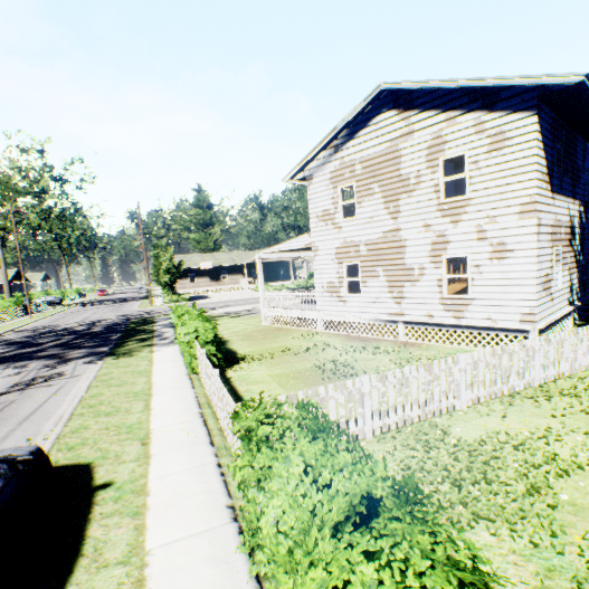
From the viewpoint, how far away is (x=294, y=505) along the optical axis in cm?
268

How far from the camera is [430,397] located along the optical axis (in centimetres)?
741

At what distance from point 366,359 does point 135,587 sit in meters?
9.76

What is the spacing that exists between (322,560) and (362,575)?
294 millimetres

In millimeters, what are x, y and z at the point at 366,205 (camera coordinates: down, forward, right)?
(-3873, 15616, 3172)

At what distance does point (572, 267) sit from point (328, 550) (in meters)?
16.7

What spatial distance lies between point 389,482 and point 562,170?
1461 centimetres

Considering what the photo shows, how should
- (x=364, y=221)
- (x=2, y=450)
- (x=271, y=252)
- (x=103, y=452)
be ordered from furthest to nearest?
1. (x=271, y=252)
2. (x=364, y=221)
3. (x=103, y=452)
4. (x=2, y=450)

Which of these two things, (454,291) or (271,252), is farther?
(271,252)

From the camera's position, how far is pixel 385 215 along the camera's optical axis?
14.9 meters

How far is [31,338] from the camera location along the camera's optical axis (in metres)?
25.7

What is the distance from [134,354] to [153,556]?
13.3 meters

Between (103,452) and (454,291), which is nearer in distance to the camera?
(103,452)

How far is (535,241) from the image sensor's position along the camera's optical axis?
35.4ft

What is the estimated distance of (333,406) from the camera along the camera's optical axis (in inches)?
260

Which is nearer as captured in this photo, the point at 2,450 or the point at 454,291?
the point at 2,450

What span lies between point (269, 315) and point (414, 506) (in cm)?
2037

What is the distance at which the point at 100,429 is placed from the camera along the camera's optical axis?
8.53m

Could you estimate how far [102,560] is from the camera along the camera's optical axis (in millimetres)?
4465

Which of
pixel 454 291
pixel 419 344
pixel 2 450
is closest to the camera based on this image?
pixel 2 450

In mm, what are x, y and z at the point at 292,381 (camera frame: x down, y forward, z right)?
(2714, 10977, -36)

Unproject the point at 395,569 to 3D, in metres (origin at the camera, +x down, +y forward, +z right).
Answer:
(1.58, 1.95, 0.58)

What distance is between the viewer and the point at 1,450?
580cm
